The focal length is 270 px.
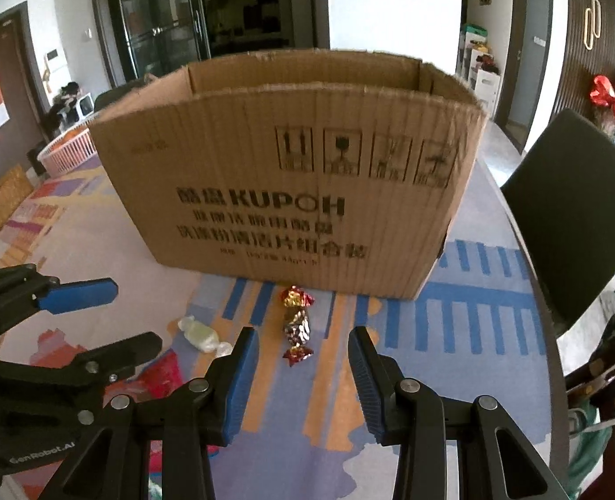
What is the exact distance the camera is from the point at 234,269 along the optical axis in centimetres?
20.8

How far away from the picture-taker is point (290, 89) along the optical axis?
0.10 meters

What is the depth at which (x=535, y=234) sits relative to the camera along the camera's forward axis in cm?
48.8

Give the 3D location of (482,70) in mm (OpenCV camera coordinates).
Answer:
(2016, -2094, 2148)

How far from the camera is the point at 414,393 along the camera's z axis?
0.07 meters

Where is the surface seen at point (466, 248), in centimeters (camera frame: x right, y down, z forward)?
(15.3, -0.3, 23.1)

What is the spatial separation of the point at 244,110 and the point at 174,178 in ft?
0.22

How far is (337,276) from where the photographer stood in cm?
18.8

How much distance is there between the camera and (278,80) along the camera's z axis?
0.22 metres

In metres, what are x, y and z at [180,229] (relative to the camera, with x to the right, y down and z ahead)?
(-0.091, -0.016, 0.182)

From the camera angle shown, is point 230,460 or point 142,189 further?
point 142,189

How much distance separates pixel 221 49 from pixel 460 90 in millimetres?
3727

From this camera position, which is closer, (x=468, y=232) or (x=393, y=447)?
(x=393, y=447)

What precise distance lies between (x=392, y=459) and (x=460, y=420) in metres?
0.10

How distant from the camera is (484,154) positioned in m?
1.86

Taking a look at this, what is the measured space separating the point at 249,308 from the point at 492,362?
0.631 ft

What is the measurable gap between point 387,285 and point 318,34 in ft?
4.26

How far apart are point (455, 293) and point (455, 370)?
0.07 meters

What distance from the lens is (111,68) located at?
121.7 cm

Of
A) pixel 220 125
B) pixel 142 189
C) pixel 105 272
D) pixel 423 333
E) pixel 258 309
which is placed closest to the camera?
pixel 220 125

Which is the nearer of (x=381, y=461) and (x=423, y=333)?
(x=381, y=461)

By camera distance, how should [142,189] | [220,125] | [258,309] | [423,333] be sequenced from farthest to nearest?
[258,309]
[423,333]
[142,189]
[220,125]

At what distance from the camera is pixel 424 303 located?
196 mm
